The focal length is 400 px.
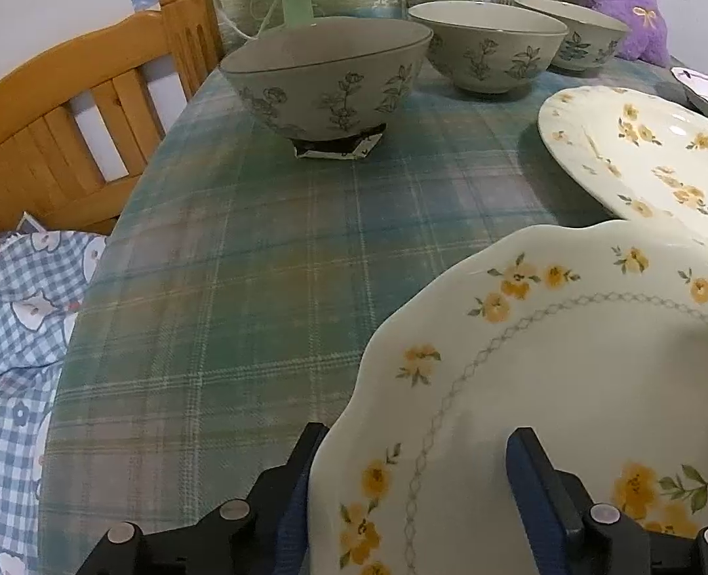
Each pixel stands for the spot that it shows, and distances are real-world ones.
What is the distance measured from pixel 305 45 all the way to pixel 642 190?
0.782 ft

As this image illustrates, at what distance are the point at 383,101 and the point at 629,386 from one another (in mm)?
179

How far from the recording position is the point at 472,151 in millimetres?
235

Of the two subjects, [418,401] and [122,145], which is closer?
[418,401]

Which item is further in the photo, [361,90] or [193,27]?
[193,27]

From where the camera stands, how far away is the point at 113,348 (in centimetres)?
17.1

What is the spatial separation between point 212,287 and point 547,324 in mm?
147

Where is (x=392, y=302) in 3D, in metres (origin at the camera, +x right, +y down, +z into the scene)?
(0.016, 0.006, 0.167)

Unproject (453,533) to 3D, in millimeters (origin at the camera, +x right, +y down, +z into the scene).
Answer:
(27, 70, 97)

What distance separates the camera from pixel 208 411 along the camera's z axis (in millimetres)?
145

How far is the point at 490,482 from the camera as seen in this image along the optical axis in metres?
0.106

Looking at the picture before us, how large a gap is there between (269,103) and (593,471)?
21.6 cm

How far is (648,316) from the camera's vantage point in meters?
0.124

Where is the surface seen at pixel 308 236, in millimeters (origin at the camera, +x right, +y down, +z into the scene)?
(-23, -25, 200)

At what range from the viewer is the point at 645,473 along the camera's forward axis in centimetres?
9.8

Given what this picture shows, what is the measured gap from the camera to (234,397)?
0.148 m

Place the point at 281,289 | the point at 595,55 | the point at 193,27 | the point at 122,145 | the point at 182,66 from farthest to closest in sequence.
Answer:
the point at 122,145 → the point at 182,66 → the point at 193,27 → the point at 595,55 → the point at 281,289

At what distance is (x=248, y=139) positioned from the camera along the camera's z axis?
278 millimetres

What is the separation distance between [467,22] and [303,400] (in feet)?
1.099

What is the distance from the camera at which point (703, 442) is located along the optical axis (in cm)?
9.6

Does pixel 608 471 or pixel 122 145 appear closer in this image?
pixel 608 471

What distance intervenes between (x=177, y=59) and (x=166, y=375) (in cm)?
53.5

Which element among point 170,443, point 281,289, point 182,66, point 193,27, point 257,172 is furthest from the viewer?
point 182,66
